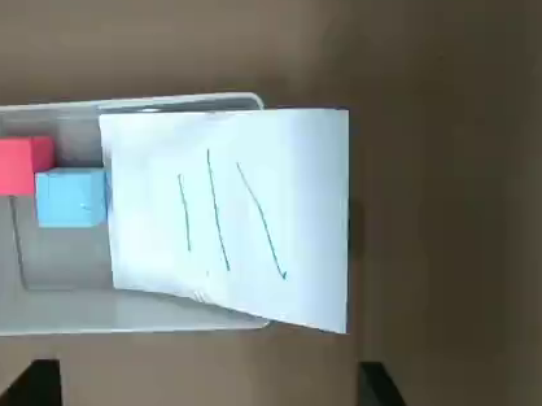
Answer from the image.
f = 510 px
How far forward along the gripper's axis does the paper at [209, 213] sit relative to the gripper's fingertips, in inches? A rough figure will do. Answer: 15 inches.
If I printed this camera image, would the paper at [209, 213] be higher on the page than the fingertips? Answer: Yes.
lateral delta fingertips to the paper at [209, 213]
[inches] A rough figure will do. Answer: 1 inch to the left.
